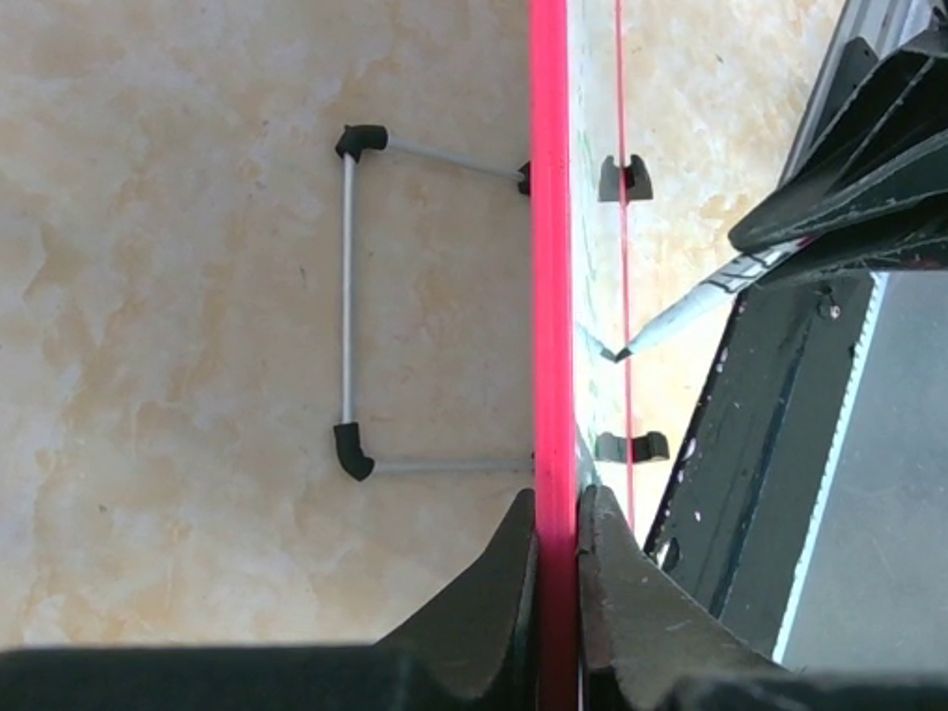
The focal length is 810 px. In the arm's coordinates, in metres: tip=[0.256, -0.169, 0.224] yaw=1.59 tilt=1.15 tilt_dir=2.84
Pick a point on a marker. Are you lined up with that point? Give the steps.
Marker: at (745, 267)
Where the gripper would land if lowered straight down: (261, 529)
Error right in the image ≈ 0.111 m
Error up in the image ≈ 0.085 m
Image right, in the arm's axes = (cos(yaw), sin(yaw)) = (cos(1.59), sin(1.59)) = (-0.019, 1.000)
Image up, in the arm's axes = (-sin(yaw), cos(yaw)) = (-1.000, -0.019)
Move = error right × image right + error up × image up = 0.111 × (-0.019, 1.000) + 0.085 × (-1.000, -0.019) = (-0.087, 0.109) m
Target = tip + move = (0.256, -0.169) + (-0.087, 0.109) = (0.169, -0.060) m
Distance to move = √((-0.087)² + 0.109²) = 0.139 m
Lined up (within 0.02 m)? 0.139 ≥ 0.02, so no
